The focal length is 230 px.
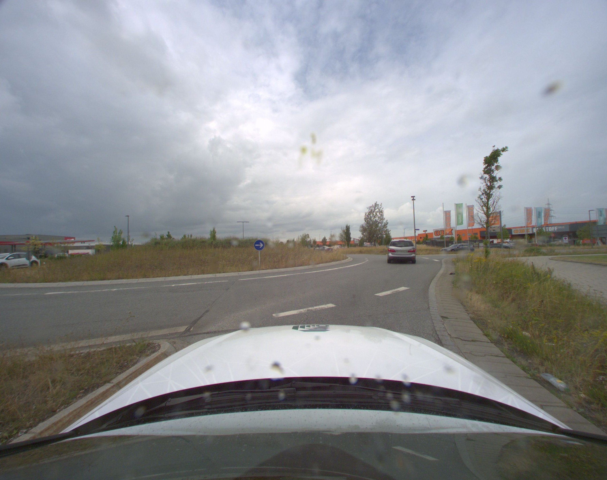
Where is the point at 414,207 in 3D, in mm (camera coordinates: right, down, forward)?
(13262, -3865, 28096)

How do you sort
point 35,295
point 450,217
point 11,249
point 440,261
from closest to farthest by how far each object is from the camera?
point 35,295, point 440,261, point 450,217, point 11,249

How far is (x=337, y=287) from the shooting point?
7.12 metres

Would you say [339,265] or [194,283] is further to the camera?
[339,265]

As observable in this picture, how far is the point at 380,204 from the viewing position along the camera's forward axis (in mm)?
51605

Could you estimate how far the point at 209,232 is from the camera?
67.9 ft

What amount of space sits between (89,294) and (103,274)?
136 inches

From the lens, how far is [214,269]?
478 inches

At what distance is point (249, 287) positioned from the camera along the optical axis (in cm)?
743

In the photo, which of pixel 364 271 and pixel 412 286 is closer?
pixel 412 286

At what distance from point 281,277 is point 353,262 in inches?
287

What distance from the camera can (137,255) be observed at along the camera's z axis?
14.0 metres

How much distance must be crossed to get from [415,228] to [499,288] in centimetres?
2352

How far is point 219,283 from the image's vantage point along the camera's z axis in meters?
8.43

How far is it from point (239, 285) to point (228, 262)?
5951mm

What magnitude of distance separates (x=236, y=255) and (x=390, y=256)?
9803 mm

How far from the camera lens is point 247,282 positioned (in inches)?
334

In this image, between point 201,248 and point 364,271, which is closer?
point 364,271

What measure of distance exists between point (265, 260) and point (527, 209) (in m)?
67.1

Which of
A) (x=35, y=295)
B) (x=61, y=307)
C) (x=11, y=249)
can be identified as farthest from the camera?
(x=11, y=249)

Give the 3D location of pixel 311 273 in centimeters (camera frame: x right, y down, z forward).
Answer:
(19, 157, 1049)

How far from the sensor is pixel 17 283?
945cm

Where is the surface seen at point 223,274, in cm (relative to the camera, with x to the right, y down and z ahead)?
(-387, 163, 1041)
